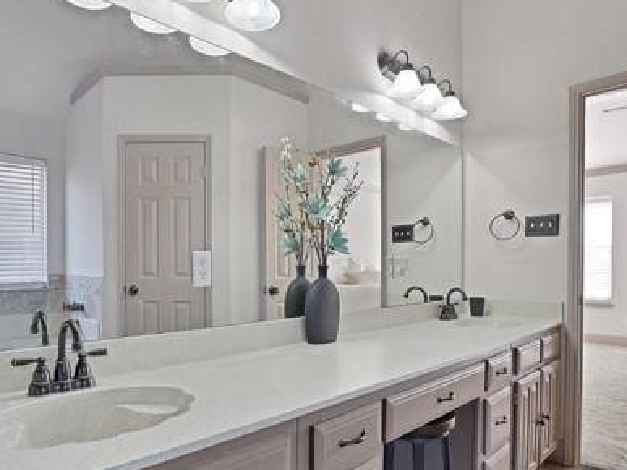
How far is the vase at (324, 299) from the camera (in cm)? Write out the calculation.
Endpoints: (322, 265), (322, 344)
Physical span ≈ 30.7 cm
Span in pixels = 344 − 265 = 79 px
Focal length ≈ 490 px
Distance from the camera = focal length × physical span / span in pixels = 490 × 30.7 / 79 = 190.4 cm
